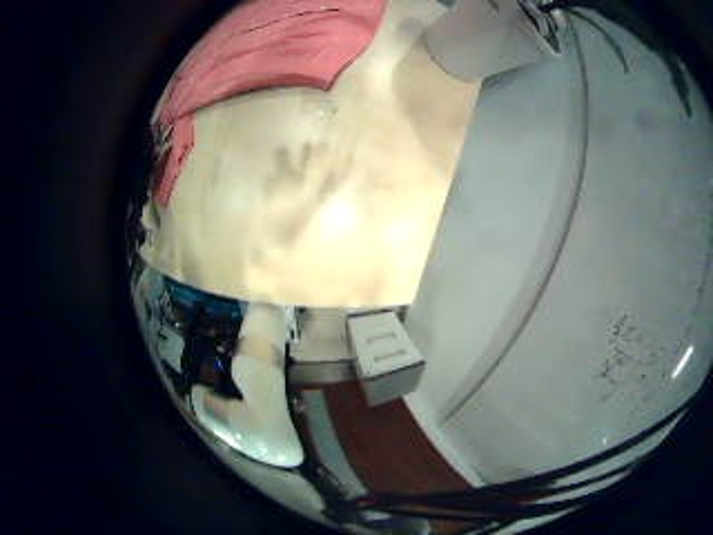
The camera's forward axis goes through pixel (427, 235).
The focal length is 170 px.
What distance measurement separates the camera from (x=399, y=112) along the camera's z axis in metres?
0.252

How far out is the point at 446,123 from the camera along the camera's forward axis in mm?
303

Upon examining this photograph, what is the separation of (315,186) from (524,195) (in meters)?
0.728

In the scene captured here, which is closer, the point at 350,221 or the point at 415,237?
the point at 350,221

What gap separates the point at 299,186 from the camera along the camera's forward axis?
21.2 cm

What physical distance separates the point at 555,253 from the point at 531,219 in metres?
0.166

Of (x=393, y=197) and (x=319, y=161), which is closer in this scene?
(x=319, y=161)

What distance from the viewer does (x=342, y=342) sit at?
118.3cm

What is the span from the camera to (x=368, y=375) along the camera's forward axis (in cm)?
71.8

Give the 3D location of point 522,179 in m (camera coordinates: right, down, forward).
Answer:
(0.414, -0.246, 0.651)

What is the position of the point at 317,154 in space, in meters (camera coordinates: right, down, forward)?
(-0.169, -0.124, 0.211)

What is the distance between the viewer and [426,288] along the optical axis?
3.668 ft

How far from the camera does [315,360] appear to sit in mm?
1086

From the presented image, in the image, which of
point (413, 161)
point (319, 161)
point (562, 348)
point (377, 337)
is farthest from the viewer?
point (377, 337)

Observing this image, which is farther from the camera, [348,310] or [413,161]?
[348,310]

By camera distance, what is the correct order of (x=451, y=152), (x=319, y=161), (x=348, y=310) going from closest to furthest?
(x=319, y=161)
(x=451, y=152)
(x=348, y=310)

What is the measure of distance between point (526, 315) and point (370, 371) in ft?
2.842

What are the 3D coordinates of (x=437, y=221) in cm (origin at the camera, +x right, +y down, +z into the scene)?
(2.2, -3.1, 37.1)

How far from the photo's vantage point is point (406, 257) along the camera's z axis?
1.179 feet

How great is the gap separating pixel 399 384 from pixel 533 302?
98.8 cm

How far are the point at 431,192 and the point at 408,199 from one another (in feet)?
0.170

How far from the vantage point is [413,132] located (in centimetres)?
27.8

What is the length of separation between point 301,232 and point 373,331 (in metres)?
1.072
